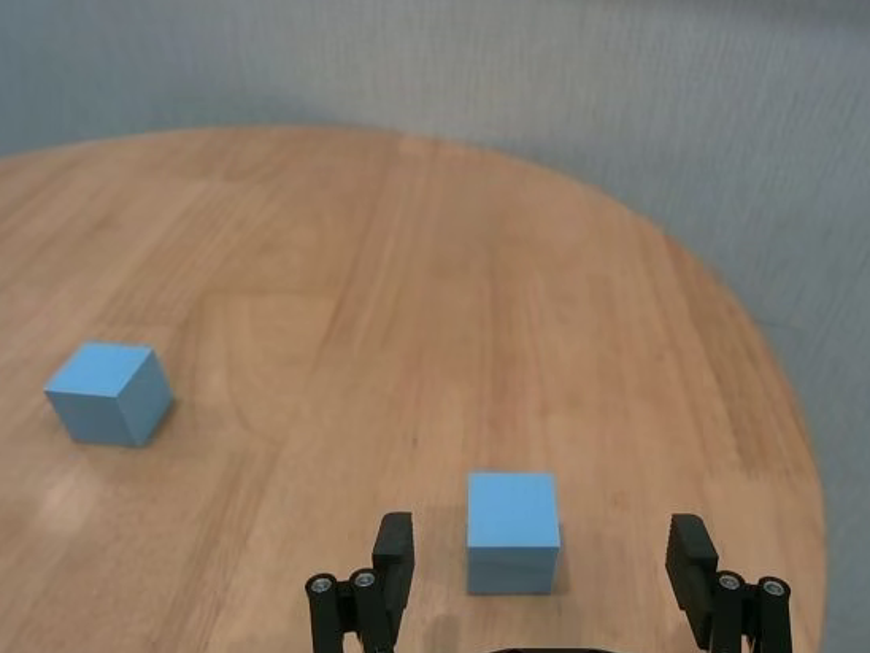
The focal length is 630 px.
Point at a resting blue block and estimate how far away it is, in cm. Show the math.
Position in the image: (110, 394)
Edge pixels: (104, 442), (113, 344)
Size in the image = √((113 - 104)² + (442 - 344)²) = 98 px
True size ≈ 4.1 cm
Depth = focal length · true size / size in the image = 630 · 4.1 / 98 = 26.4 cm
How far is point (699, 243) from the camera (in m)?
0.52
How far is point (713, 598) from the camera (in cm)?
13.5
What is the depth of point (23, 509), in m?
0.24
